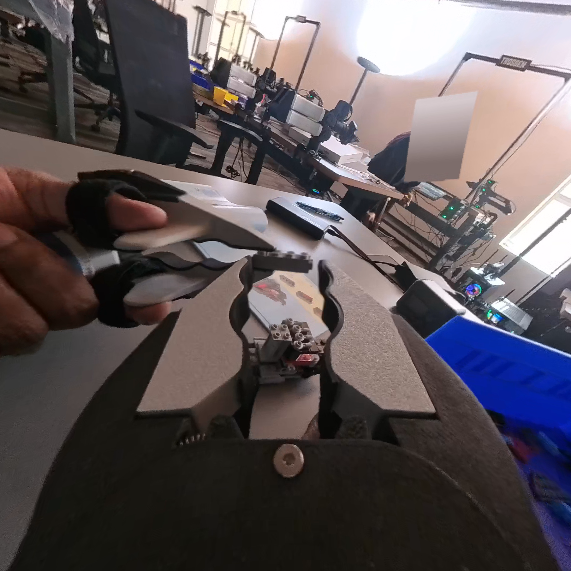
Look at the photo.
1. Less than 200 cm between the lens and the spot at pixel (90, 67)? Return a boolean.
False
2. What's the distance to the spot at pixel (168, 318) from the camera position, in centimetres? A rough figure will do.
9
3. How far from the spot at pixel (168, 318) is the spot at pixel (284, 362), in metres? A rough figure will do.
0.13
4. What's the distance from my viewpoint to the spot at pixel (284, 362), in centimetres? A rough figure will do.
21
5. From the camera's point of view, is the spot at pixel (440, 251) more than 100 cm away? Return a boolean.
True
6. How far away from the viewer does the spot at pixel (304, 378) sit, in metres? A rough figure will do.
0.23
